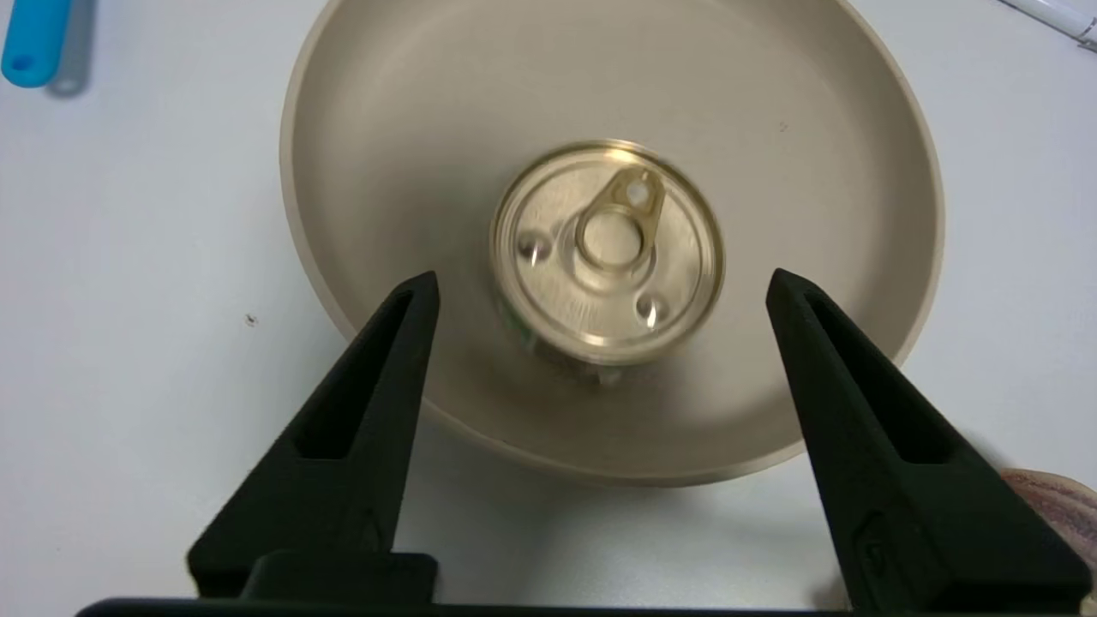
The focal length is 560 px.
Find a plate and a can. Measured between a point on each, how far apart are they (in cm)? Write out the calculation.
Plate: at (386, 103), depth ≈ 20.1 cm
Can: at (608, 249), depth ≈ 16.5 cm
Offset across the image ≈ 9.6 cm
Depth offset = 20.1 - 16.5 = 3.6 cm
Straight-line distance = √(offset across the image² + depth offset²) = √(9.6² + 3.6²) = 10.3 cm
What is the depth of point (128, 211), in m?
0.184
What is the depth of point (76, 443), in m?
0.161
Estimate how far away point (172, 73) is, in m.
0.202
